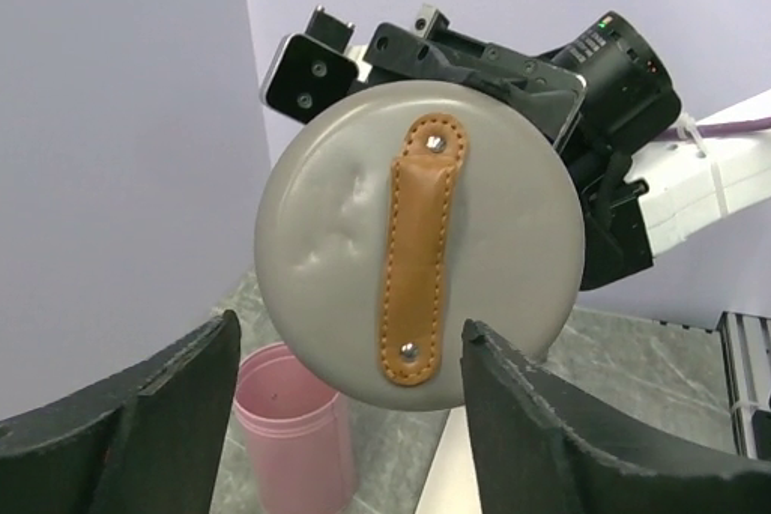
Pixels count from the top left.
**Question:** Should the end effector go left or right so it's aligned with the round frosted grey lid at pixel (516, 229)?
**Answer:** Right

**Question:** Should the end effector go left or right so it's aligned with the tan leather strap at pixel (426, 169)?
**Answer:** Right

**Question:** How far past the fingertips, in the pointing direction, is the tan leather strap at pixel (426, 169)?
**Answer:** 4.9 cm

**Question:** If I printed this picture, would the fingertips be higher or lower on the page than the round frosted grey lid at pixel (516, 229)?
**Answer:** Lower

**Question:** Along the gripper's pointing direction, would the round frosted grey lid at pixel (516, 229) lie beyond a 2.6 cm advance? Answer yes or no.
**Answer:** Yes

